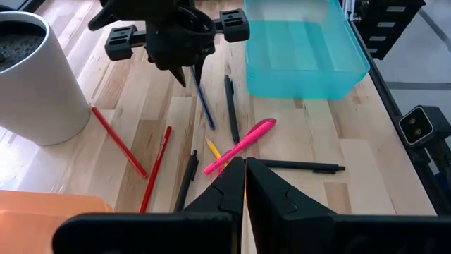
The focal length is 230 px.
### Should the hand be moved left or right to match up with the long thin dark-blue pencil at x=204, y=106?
For the long thin dark-blue pencil at x=204, y=106, it's left.

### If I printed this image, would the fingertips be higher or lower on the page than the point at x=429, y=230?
In the image, the fingertips appear higher than the point at x=429, y=230.

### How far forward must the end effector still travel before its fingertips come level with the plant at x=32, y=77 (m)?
0.150 meters forward.

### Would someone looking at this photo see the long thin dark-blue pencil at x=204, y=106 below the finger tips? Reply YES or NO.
NO.

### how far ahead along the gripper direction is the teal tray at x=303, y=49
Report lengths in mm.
Still 396 millimeters.

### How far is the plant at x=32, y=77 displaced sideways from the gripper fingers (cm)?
Maybe 22.1 centimeters to the left.

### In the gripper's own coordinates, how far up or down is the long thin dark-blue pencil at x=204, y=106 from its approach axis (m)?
In the gripper's own frame, the vertical correction needed to align with the long thin dark-blue pencil at x=204, y=106 is 0.037 meters down.

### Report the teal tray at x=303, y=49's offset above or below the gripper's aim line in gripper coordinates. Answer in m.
The gripper's vertical error to the teal tray at x=303, y=49, expressed in its own frame, is 0.050 meters up.

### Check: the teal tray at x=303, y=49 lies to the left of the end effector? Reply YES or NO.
NO

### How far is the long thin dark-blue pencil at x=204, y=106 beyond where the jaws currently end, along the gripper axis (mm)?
Looks like 266 millimeters.

